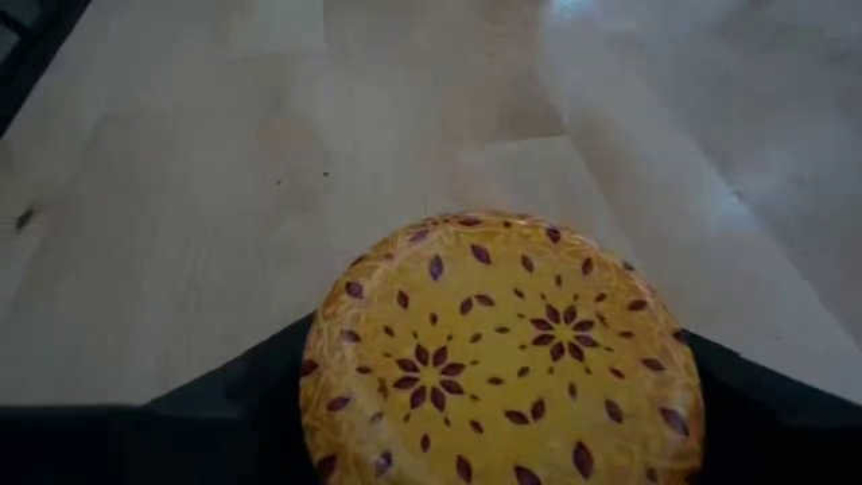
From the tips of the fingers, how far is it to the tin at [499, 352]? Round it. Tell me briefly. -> Looks like 0.04m.
